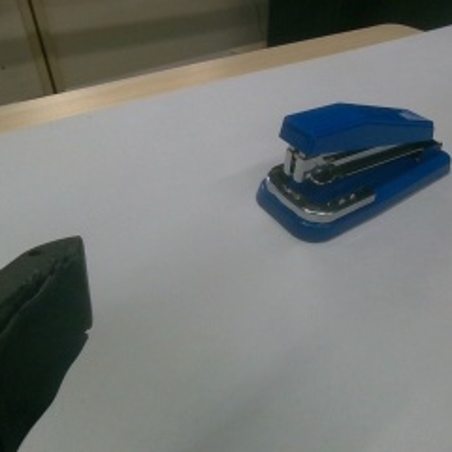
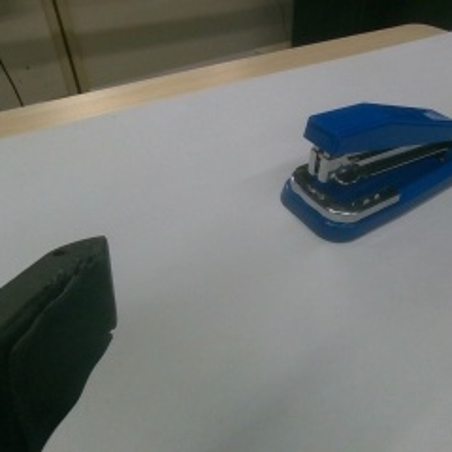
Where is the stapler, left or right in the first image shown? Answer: Right
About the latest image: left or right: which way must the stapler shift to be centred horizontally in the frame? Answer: Left
